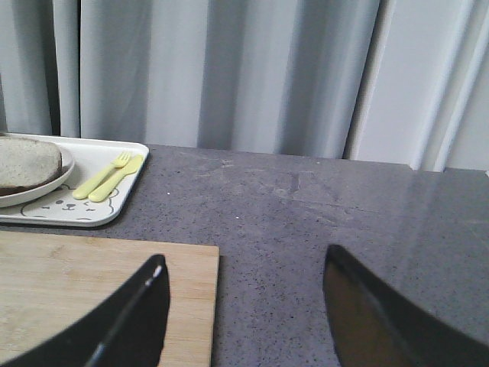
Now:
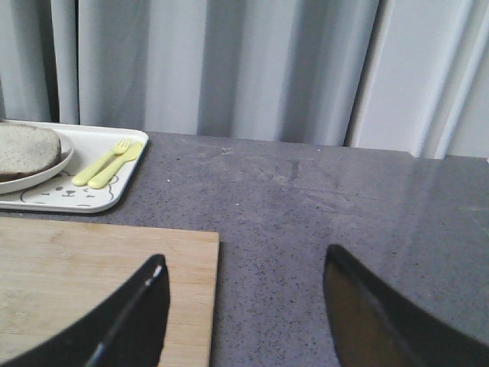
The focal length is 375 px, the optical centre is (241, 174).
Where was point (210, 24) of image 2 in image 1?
[210, 39]
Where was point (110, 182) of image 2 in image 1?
[110, 195]
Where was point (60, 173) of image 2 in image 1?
[61, 187]
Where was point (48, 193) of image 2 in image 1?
[48, 207]
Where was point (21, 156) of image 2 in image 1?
[22, 170]
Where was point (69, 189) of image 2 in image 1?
[69, 203]
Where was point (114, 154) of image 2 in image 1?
[115, 168]
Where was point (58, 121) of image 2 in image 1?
[59, 134]
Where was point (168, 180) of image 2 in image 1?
[168, 193]
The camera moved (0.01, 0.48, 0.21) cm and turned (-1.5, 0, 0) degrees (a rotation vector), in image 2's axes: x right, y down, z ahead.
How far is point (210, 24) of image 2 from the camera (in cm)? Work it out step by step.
In image 1: (210, 39)
Lens distortion: small
Without the rotation = (210, 39) rotated by (1.5, 0, 0) degrees = (210, 28)
Parallax in y = 28 - 24 = 4 px, too small to triangulate
Depth ≈ 67.5 cm
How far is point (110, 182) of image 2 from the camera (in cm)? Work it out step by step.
In image 1: (110, 195)
Lens distortion: small
Without the rotation = (110, 195) rotated by (1.5, 0, 0) degrees = (110, 185)
Parallax in y = 185 - 182 = 3 px, too small to triangulate
Depth ≈ 54.2 cm
